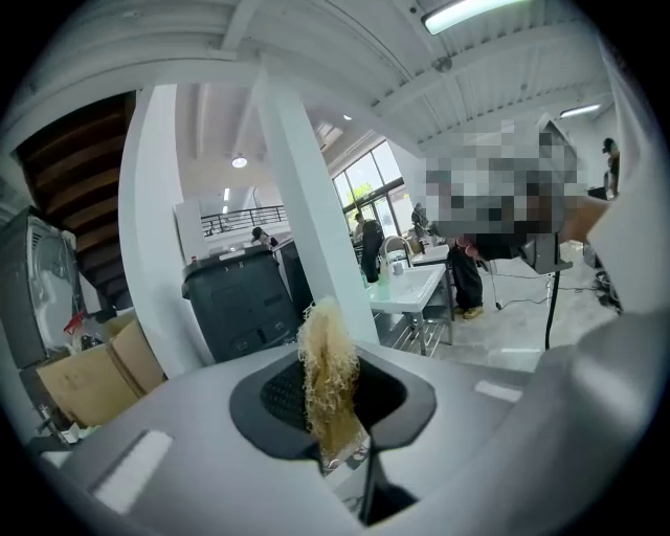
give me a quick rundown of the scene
A fisheye view of a bright white workshop-like space with pillars, a metal-beamed ceiling and a freestanding sink. A tan, stringy fibrous piece is in front of the gripper, with a dark lidded bin and cardboard on the left. Part of the right side is pixelated, and there are people in the background.
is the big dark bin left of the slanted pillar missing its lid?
No, its lid is on.
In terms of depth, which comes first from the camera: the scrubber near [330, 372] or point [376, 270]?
the scrubber near [330, 372]
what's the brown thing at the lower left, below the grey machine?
It's an open cardboard box.
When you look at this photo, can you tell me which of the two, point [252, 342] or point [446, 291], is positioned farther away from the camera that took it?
point [446, 291]
